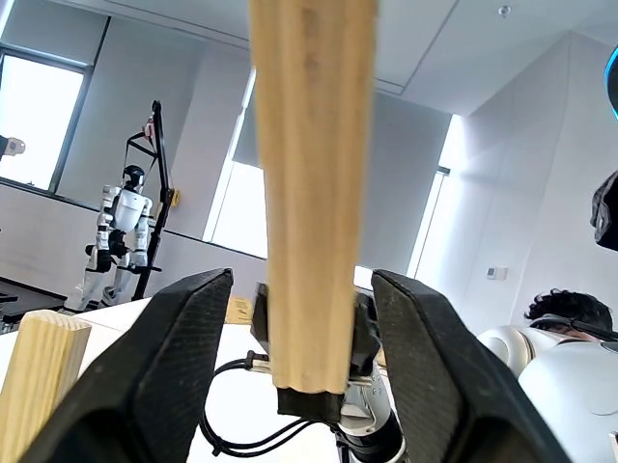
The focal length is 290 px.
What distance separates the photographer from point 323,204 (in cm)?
10.9

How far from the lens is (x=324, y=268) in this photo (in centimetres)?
11.9

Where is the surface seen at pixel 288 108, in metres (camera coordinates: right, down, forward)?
(-0.007, -0.048, 0.097)

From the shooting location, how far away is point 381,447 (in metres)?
0.29

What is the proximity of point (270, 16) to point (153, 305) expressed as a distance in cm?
8.8

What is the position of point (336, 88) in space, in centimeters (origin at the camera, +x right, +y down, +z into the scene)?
(0.9, -5.3, 9.4)

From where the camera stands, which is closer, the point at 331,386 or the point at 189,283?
the point at 189,283

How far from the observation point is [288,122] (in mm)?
99

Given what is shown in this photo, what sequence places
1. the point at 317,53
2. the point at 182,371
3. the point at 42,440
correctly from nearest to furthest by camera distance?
the point at 42,440, the point at 182,371, the point at 317,53

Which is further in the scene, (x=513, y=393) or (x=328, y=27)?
(x=328, y=27)

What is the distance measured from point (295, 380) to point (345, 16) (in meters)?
0.15

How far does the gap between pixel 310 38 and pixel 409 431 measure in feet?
0.36

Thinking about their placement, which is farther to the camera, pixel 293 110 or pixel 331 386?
pixel 331 386

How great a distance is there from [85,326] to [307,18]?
20.3 cm

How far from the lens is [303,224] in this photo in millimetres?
112

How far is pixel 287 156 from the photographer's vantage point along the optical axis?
0.340 ft

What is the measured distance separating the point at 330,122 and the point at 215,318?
0.07 meters

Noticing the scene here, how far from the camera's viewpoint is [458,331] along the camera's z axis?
6.3 centimetres

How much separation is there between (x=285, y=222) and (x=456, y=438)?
0.08 meters

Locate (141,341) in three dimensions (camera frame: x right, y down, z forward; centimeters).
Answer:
(-3.3, 1.8, 5.9)

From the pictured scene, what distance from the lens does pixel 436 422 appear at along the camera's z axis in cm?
5.9

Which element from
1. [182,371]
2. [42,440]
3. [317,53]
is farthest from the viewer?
[317,53]

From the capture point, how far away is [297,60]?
0.09 meters
